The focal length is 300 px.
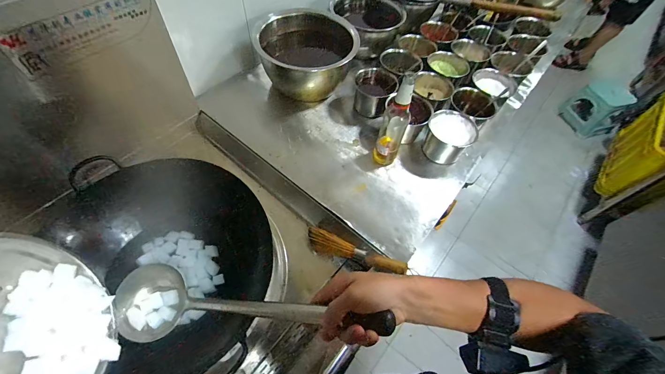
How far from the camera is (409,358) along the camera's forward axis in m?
1.170

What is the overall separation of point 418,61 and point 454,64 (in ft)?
0.407

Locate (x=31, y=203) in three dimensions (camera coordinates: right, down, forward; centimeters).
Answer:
(-56.1, 3.0, 55.2)

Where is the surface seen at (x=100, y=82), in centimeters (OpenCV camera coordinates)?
(-47.0, -21.2, 59.9)

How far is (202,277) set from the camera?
608 millimetres

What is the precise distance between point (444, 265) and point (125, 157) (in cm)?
129.3

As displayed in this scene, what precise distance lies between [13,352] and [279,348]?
395 millimetres

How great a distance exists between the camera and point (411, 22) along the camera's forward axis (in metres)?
1.084

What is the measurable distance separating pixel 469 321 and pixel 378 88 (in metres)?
0.733

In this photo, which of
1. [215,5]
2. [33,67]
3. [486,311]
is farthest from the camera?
[215,5]

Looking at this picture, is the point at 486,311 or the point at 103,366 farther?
the point at 103,366

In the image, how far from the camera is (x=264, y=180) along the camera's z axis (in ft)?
2.596

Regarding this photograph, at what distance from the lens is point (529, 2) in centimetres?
128.2

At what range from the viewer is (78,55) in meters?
0.552

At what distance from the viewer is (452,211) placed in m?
1.478

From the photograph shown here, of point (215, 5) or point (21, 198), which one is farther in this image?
point (215, 5)

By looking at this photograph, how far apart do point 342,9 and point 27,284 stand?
40.87 inches

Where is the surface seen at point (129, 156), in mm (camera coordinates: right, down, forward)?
(-480, -73, 700)

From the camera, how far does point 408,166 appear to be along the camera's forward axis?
845mm

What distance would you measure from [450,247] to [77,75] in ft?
4.679

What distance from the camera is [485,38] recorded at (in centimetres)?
96.2

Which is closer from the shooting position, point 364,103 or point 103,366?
point 103,366

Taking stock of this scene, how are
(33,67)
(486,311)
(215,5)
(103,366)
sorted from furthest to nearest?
(215,5), (33,67), (103,366), (486,311)
